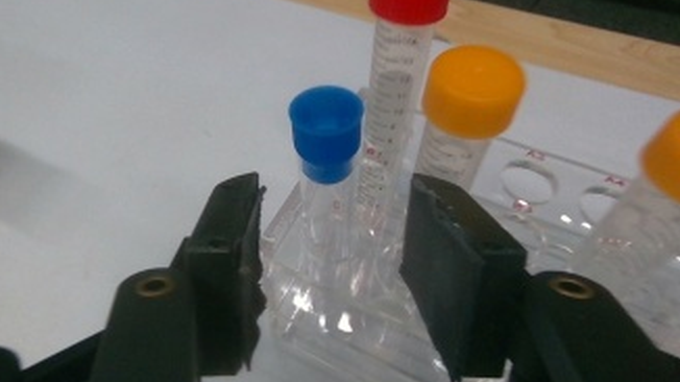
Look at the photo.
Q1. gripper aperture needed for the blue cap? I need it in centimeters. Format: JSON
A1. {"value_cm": 1.5}

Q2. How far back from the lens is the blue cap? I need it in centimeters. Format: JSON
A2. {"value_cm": 10.0}

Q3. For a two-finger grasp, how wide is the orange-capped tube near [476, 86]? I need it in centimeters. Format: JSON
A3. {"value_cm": 1.9}

